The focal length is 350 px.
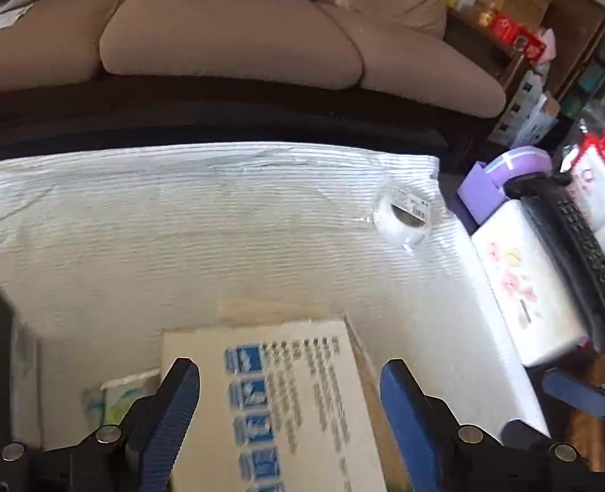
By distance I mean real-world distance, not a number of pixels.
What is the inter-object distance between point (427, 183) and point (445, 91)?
73.1 cm

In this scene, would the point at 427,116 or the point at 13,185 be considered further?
the point at 427,116

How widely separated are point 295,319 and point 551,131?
2.274 m

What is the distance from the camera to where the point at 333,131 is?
926 millimetres

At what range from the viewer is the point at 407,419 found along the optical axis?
8.7 cm

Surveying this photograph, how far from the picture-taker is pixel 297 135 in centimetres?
89.8

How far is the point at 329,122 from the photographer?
89.9 cm

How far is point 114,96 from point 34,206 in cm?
52.1

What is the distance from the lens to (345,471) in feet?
0.593

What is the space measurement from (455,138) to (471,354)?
101.7 centimetres

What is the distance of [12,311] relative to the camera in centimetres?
16.1

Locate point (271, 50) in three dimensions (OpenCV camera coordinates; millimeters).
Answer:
(-64, -445, 706)

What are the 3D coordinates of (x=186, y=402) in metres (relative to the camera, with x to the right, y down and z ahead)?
(-0.037, 0.050, 0.099)

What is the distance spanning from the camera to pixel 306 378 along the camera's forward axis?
0.212m

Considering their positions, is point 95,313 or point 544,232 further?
point 544,232

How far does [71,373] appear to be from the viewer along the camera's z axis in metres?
0.195

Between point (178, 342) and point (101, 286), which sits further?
point (101, 286)
